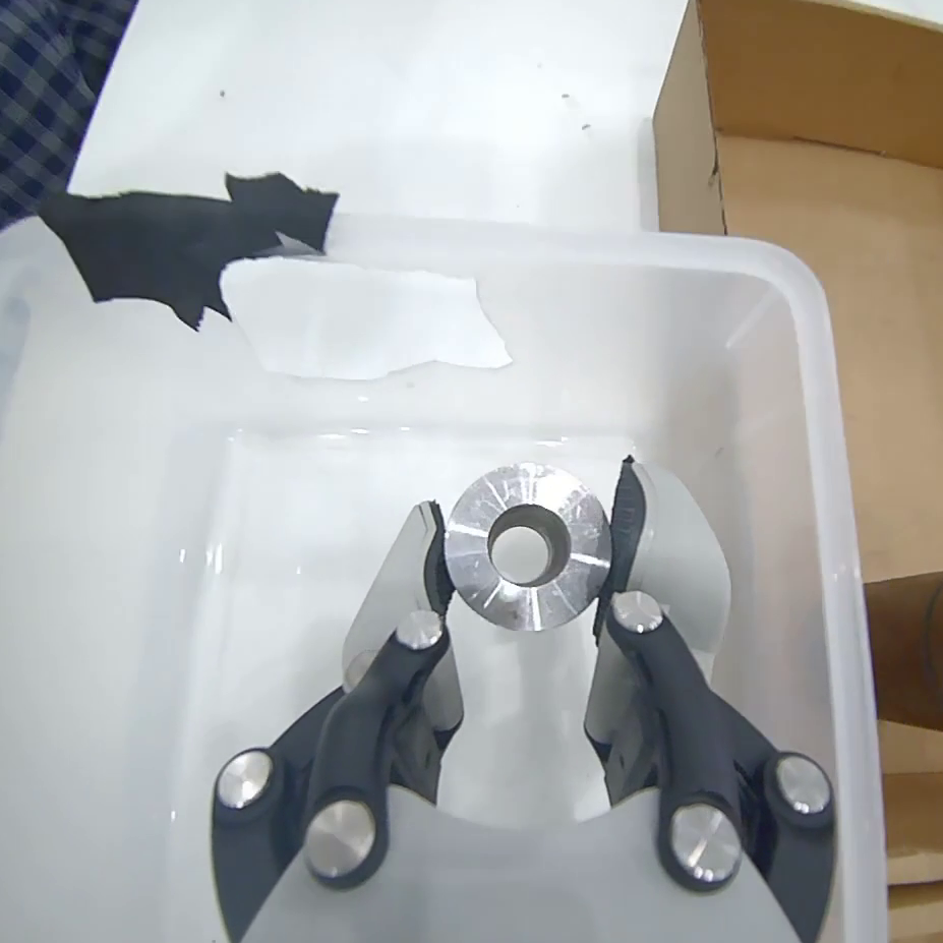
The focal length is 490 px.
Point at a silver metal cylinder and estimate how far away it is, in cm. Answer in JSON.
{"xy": [564, 519], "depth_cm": 11.4}
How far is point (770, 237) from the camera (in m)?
0.231
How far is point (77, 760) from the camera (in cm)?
13.2
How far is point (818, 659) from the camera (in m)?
0.098
